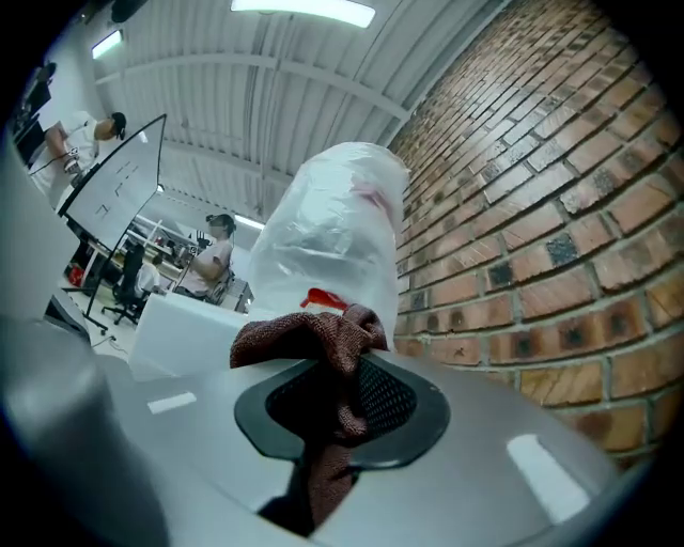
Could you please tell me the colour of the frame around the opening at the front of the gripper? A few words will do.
Black or dark grey
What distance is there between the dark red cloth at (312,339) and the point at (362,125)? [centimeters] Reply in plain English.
Roughly 214.4 cm.
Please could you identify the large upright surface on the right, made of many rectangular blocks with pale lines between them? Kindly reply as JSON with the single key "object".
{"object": "brick wall"}
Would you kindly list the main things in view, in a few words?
Cloth, plastic bag, brick wall, whiteboard, people, office chair, ceiling lights
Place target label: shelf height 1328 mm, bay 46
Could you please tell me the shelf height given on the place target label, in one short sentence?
The shelf height on the label is 1328 mm.
